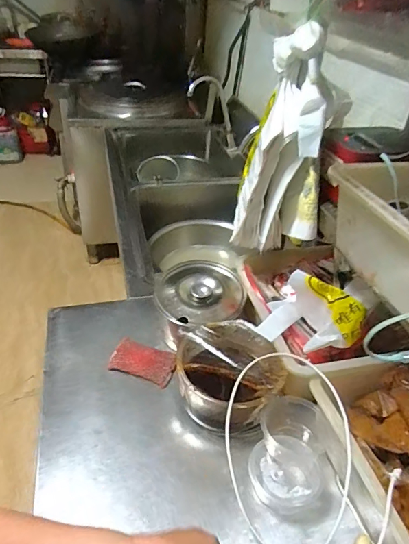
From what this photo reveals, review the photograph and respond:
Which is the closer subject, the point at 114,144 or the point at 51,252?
the point at 114,144

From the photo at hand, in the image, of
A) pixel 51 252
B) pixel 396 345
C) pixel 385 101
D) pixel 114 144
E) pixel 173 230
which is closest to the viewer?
pixel 396 345

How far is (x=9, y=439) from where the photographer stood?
1.470 metres

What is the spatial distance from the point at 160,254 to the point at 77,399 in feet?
2.591

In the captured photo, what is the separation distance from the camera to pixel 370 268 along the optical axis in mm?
548

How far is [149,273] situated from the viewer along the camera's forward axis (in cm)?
100.7

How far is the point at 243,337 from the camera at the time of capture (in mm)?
743

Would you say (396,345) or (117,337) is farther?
(117,337)

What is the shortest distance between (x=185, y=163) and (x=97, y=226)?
2.949 feet

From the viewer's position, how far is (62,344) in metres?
0.815

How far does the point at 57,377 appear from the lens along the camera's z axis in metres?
0.757

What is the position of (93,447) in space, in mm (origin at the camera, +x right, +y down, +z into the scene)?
(-172, 273, 650)

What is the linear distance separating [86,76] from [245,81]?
1.294 metres

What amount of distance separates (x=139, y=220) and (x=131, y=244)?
35.0 centimetres

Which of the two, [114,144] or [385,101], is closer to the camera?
[385,101]

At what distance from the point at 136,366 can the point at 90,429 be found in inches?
5.50

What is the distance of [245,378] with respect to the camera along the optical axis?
0.665 m

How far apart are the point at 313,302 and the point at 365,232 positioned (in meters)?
0.174

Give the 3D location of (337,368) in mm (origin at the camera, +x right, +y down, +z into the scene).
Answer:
(208, 152, 656)

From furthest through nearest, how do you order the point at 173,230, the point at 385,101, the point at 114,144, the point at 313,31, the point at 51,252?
the point at 51,252
the point at 114,144
the point at 173,230
the point at 385,101
the point at 313,31

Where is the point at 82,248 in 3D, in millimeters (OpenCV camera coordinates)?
(-700, -135, 2392)

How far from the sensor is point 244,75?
1760 mm

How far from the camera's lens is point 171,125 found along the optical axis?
1902 millimetres
